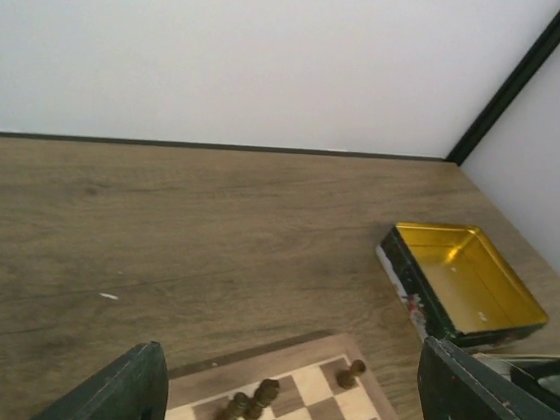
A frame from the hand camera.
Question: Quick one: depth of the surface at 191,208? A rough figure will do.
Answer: Roughly 50 centimeters

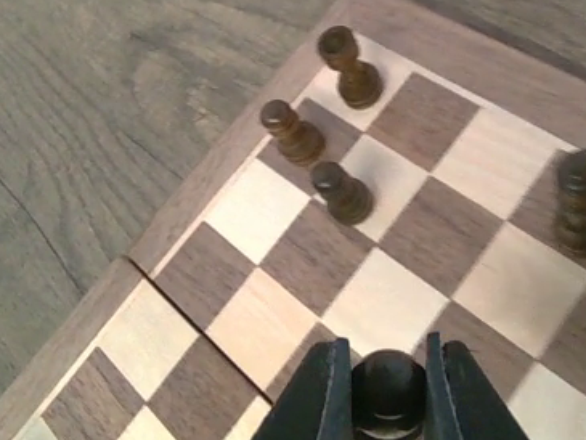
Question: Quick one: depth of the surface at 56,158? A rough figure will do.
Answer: Roughly 32 centimeters

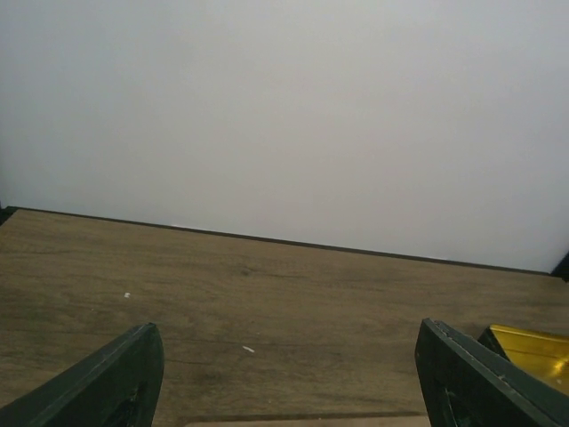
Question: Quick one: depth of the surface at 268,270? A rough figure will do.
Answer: Roughly 58 centimeters

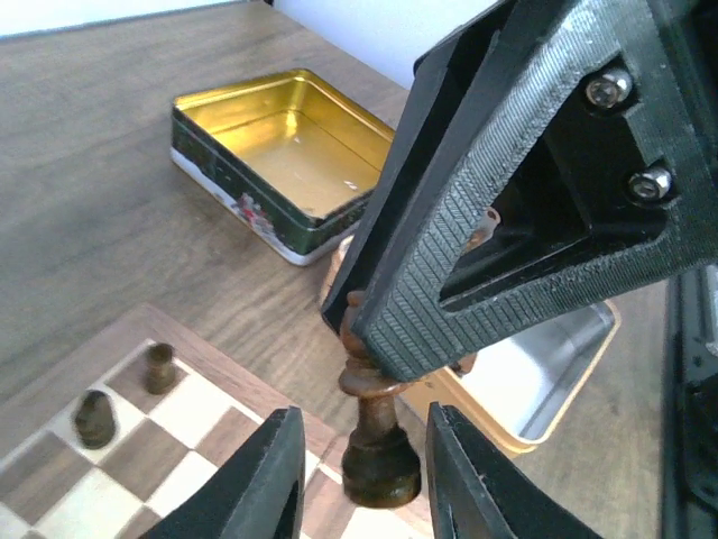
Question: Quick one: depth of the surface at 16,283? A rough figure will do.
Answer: Roughly 28 centimeters

